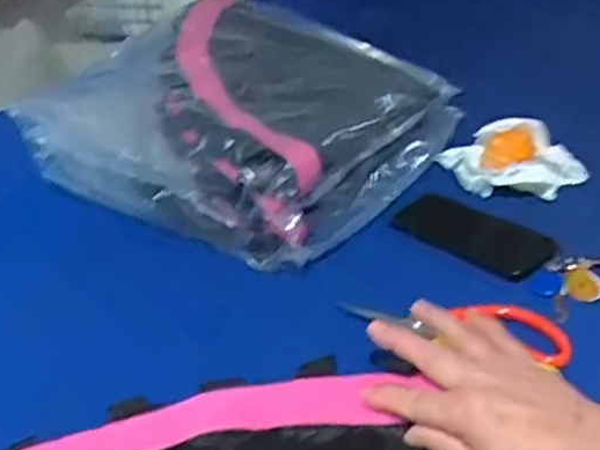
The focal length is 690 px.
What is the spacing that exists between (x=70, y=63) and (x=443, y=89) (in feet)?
4.962

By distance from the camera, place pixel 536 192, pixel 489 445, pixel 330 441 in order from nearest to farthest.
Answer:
1. pixel 489 445
2. pixel 330 441
3. pixel 536 192

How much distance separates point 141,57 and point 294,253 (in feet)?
1.120

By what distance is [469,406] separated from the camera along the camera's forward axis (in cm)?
45.0

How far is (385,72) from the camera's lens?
934mm

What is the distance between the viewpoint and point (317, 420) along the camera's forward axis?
1.714ft

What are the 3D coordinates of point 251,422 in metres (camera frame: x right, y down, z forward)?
(-0.036, 0.150, 0.521)

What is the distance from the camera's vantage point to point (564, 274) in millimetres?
645

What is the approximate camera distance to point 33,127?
805 mm

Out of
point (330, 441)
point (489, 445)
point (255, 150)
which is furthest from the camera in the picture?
point (255, 150)

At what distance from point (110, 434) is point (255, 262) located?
0.823 feet

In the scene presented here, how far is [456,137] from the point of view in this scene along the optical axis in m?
0.979

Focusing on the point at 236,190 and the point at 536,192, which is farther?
the point at 536,192

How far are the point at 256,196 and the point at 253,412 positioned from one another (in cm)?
23.3

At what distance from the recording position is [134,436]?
20.29 inches

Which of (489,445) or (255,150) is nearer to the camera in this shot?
(489,445)

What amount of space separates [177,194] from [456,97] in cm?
42.1

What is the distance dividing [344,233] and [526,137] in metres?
0.258

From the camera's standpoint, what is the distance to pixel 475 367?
1.562 feet

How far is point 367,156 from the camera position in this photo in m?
0.803

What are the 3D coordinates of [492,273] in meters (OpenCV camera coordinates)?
(0.189, 0.048, 0.673)

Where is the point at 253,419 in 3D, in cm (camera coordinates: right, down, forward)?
(-3.6, 14.8, 52.2)

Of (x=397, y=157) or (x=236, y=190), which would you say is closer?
(x=236, y=190)
